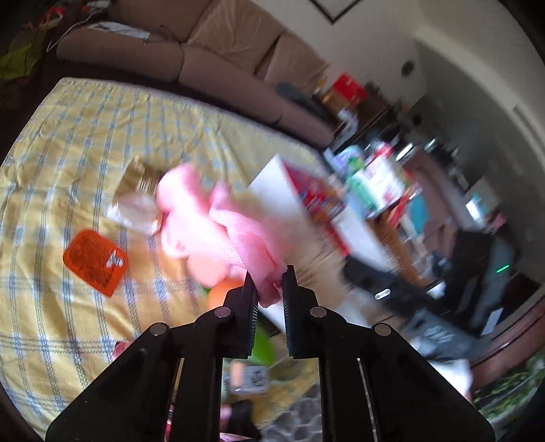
Depth order question: does pixel <388, 143> come after pixel <422, 162> going away from the camera? Return JSON.
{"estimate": true}
In this image, is pixel <343, 155> over 40 inches away from the camera? Return JSON.
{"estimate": false}
quick check: pixel <132, 235> or pixel <324, 78> closer to cam? Return JSON.
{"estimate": "pixel <132, 235>"}
is the camera less than 20 inches away from pixel <390, 164>
Return JSON.
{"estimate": false}
Tell me how far it is between pixel <390, 164> and pixel <132, 235>. Answer in inches. Return JSON.
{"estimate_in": 35.9}
